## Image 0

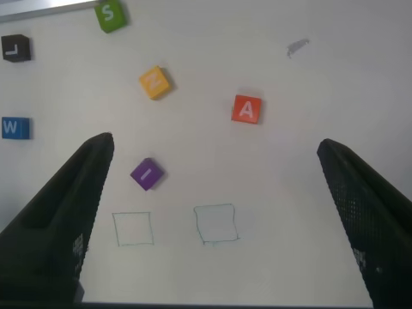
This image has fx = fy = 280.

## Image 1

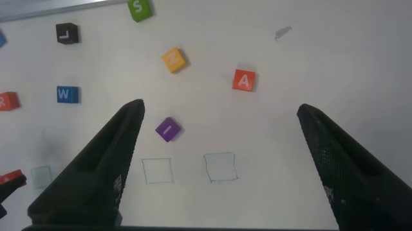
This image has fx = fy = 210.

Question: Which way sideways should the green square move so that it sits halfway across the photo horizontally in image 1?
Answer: right

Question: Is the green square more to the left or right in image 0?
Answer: left

